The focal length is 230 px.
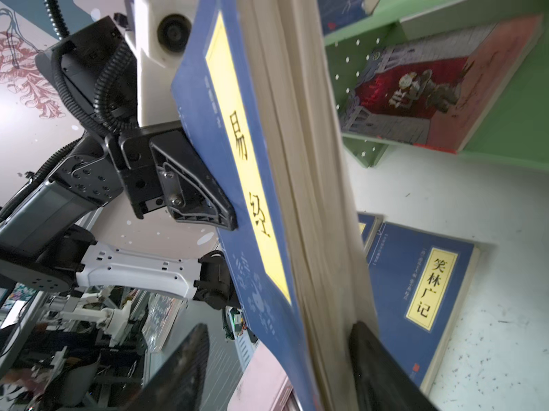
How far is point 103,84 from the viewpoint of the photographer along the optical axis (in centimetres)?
18.6

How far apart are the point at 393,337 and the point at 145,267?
0.408 m

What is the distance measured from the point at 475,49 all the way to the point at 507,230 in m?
0.190

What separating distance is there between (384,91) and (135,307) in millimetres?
1378

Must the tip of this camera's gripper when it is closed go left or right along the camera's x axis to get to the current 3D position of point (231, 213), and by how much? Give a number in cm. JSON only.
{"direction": "left", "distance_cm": 2.6}

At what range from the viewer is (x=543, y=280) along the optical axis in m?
0.224

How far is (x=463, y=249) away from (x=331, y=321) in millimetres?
277

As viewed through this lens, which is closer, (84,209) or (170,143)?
(170,143)

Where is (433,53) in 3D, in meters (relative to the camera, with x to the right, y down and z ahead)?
(0.191, -0.171, 0.269)

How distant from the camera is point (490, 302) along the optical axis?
0.808 ft

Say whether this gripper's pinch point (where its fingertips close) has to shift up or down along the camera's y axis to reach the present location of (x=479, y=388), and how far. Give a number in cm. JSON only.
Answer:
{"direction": "down", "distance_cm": 12.2}

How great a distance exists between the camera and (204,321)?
0.676 m

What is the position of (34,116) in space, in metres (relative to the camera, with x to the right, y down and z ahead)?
(-0.555, -0.192, 0.543)

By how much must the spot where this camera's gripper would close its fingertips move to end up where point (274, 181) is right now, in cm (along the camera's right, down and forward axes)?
(-0.1, -5.6, -2.5)

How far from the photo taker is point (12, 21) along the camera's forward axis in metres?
0.481

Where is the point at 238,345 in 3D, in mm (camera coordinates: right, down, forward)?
(-79, 290, 517)

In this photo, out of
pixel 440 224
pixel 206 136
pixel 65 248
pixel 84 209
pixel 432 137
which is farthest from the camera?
pixel 65 248

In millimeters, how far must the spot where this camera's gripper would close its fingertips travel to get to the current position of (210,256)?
443

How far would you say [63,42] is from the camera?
17.1 cm

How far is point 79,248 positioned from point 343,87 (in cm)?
50.1

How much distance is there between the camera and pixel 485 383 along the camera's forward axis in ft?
0.741

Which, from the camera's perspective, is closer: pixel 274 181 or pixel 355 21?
pixel 274 181

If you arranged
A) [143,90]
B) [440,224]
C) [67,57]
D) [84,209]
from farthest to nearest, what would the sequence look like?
[440,224] > [84,209] > [67,57] > [143,90]

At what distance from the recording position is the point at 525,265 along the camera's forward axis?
0.237m

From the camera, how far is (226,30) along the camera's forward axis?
2.68 inches

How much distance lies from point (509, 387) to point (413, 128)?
10.01 inches

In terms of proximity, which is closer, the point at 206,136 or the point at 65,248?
the point at 206,136
